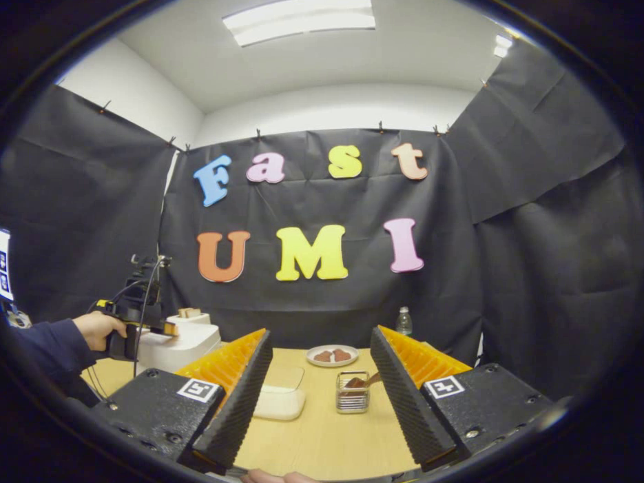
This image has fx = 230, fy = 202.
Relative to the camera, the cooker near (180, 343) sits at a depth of 383 mm.
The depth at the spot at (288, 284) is 1064 mm.
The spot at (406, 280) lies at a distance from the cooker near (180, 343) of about 969 mm.
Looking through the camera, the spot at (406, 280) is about 1004 mm away.
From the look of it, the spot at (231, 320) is 1001 mm from the camera.
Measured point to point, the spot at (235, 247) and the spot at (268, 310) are 411 mm apart.
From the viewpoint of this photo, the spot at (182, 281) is 973 mm away.
